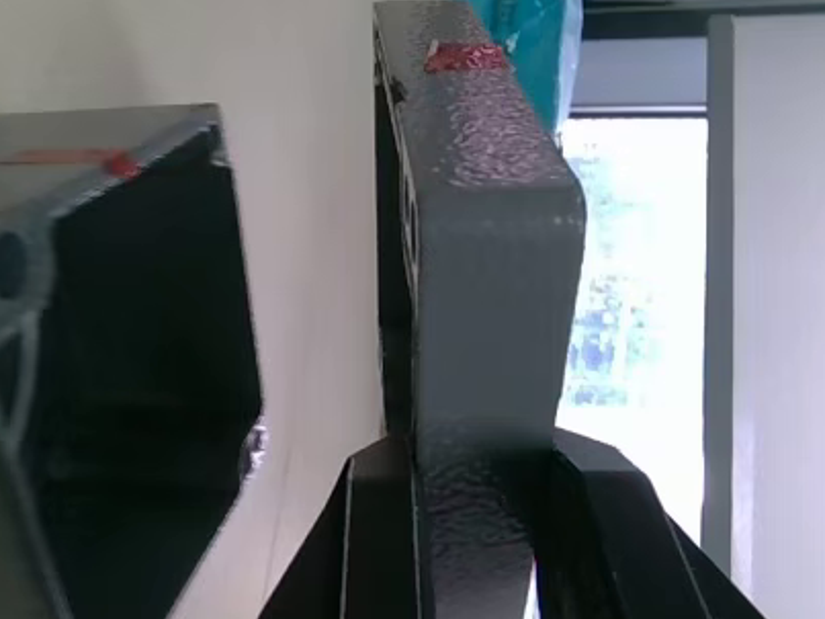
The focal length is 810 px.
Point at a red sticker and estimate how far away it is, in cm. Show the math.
Location: (449, 58)
Edges: (426, 58), (506, 58)
Size in pixels = 506 − 426 = 80 px
Real size ≈ 1.1 cm
Distance = focal length × real size ÷ size in pixels = 810 × 1.1 ÷ 80 = 11.1 cm
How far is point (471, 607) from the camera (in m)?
0.103
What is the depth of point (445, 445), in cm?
8.8
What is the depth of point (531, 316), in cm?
7.8
